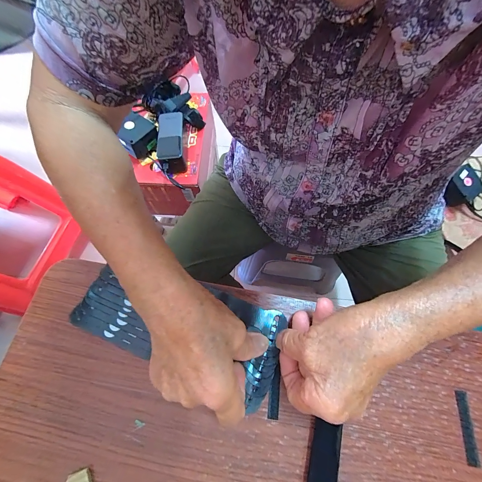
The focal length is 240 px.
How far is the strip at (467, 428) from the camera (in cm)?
20.9
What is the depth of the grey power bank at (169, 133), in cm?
50.2
